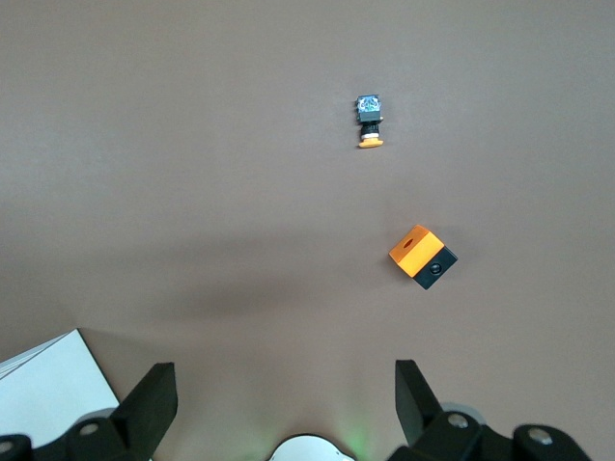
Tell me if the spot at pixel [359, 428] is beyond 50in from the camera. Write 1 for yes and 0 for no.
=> 0
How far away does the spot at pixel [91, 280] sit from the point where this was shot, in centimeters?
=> ~67.2cm.
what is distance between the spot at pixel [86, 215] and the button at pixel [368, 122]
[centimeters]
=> ~50.9cm.
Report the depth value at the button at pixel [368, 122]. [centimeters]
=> ~59.7cm.
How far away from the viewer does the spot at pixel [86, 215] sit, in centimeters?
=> ~65.2cm.
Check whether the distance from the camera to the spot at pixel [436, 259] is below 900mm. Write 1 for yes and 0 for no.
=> 1
